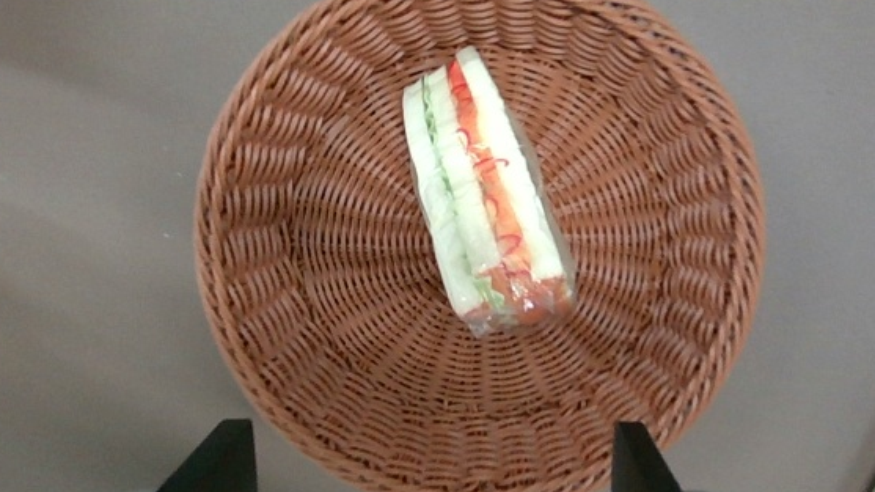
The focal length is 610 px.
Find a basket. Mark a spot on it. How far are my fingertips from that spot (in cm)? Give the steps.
Where the fingertips would meet: at (438, 431), depth ≈ 16.3 cm
Basket: at (289, 244), depth ≈ 35.7 cm
Ahead = object depth − fingertip depth = 35.7 − 16.3 = 19.4 cm
Right of the fingertips ≈ -10.1 cm
Down from the fingertips ≈ -4.8 cm
Distance = √(ahead² + right² + down²) = √(19.4² + (-10.1)² + (-4.8)²) = 22.4 cm
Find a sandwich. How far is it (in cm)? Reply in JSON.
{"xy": [484, 195], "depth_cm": 25.3}
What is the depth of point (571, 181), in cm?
34.1
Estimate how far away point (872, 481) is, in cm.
38.5
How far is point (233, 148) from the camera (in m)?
0.31
